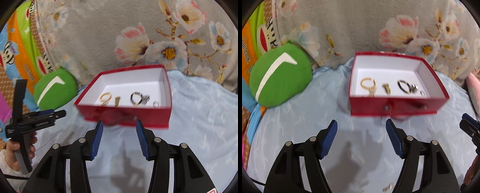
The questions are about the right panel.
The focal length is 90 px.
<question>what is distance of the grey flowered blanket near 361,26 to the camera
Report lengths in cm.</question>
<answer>Approximately 29.6 cm.</answer>
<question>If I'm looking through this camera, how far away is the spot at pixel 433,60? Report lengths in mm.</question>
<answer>Approximately 379 mm.</answer>
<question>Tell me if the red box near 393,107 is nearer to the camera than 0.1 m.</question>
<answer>No.</answer>
